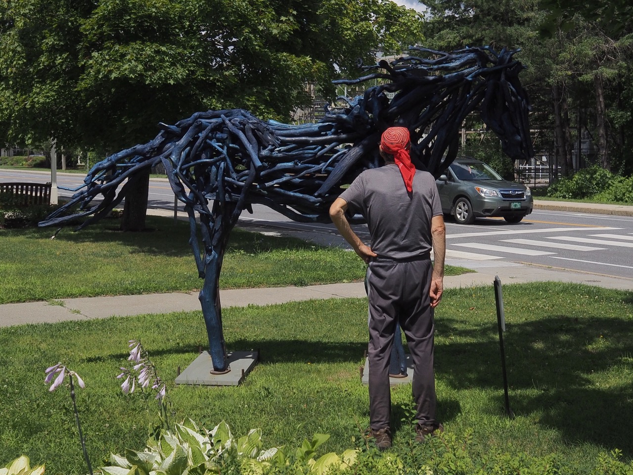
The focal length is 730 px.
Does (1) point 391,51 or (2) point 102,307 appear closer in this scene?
(2) point 102,307

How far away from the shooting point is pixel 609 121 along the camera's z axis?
30.8m

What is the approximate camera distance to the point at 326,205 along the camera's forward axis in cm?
570

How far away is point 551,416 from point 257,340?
3.19 meters

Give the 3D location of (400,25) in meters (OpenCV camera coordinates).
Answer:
(1.99, -5.03, 17.36)

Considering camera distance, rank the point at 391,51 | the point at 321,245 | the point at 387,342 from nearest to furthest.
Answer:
the point at 387,342, the point at 321,245, the point at 391,51

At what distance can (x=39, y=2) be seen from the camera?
14516mm

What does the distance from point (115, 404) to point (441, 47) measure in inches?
1088

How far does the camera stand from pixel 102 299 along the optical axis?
9625mm

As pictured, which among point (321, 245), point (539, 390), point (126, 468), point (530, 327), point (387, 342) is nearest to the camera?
point (126, 468)

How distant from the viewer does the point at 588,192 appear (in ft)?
90.7

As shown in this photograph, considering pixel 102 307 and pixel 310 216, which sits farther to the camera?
pixel 102 307

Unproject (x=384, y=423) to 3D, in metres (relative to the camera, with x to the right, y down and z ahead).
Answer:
(0.41, 1.12, 4.39)

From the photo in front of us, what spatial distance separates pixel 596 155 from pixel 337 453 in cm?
3127

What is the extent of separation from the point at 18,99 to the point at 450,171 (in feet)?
40.3

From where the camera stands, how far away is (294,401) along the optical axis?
540 centimetres

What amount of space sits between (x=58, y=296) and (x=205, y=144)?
4896 mm

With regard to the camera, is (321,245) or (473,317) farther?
(321,245)

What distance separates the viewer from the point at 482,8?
30312mm

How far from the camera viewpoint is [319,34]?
51.5 feet

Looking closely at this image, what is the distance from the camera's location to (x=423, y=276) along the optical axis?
14.2 feet

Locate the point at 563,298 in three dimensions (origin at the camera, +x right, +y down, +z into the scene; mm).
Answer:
(3213, 788, 9508)

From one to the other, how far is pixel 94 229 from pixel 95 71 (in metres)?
5.72
